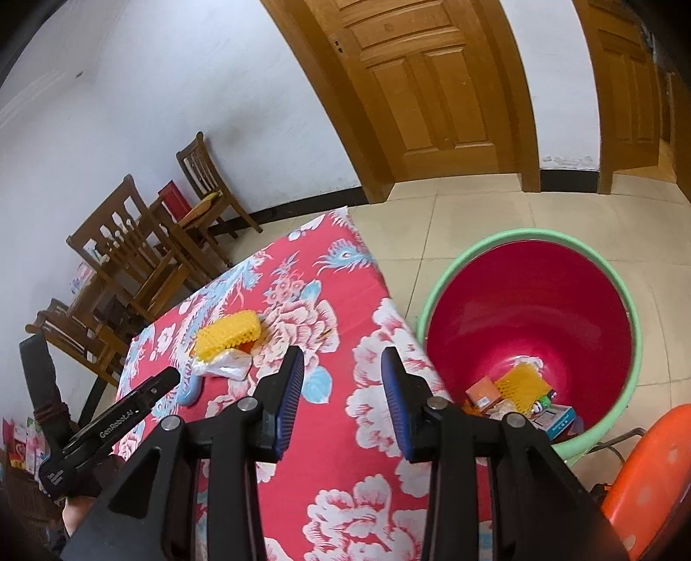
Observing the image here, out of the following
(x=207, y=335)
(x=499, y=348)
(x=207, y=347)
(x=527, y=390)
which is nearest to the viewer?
(x=207, y=347)

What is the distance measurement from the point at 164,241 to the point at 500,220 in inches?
61.61

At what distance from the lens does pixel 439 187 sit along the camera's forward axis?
4.440 ft

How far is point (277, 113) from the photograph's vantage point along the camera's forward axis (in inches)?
48.79

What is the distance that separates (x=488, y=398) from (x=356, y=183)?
1380mm

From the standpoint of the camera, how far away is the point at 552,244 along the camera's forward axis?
23.0 centimetres

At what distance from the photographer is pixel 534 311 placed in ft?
1.001

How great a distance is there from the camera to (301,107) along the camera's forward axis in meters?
1.168

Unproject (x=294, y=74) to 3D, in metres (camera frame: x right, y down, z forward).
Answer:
(-0.248, -1.075, 1.011)

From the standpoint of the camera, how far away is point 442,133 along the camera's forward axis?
1195mm

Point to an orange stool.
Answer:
(648, 466)

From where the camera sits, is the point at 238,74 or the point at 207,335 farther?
the point at 238,74

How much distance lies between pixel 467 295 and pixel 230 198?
1.829 m

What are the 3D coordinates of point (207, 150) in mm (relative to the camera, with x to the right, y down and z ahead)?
(-1002, -1000, 1592)

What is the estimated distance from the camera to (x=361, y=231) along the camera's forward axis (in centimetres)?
139.1

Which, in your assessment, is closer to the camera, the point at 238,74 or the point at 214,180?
the point at 238,74

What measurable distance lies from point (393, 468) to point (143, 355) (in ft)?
1.702

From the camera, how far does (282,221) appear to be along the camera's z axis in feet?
6.280

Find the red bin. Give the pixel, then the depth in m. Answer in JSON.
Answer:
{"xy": [531, 302], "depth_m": 0.298}
